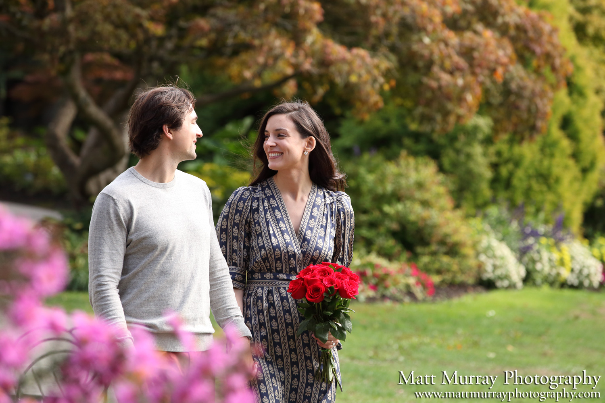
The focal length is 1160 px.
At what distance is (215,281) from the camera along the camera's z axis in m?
4.89

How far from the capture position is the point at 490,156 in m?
23.5

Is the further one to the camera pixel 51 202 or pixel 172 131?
pixel 51 202

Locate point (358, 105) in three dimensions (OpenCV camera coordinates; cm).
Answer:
(78, -134, 1619)

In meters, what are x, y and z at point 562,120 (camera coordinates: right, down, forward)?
(5.82, -1.81, 25.95)

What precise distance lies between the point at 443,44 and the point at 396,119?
24.5 feet

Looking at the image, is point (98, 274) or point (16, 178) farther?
point (16, 178)

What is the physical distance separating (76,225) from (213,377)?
16130mm

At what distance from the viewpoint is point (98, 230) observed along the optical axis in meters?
4.00

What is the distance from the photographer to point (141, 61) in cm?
1730

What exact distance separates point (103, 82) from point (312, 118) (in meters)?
26.4

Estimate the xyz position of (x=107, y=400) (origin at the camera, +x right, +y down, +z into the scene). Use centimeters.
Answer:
(-42, 43, 251)

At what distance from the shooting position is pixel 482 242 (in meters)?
19.2

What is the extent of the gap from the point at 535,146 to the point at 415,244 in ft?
22.2

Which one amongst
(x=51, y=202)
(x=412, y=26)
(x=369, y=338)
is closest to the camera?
(x=369, y=338)

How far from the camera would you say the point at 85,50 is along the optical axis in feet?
51.5

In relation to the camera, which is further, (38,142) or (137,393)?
(38,142)

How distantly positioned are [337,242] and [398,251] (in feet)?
41.2

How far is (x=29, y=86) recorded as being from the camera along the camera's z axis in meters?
30.9

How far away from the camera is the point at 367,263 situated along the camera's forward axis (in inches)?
656

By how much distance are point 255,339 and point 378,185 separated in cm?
1384

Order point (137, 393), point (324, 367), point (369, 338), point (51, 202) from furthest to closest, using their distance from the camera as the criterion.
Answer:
point (51, 202), point (369, 338), point (324, 367), point (137, 393)

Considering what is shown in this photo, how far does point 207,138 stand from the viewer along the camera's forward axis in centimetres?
3105
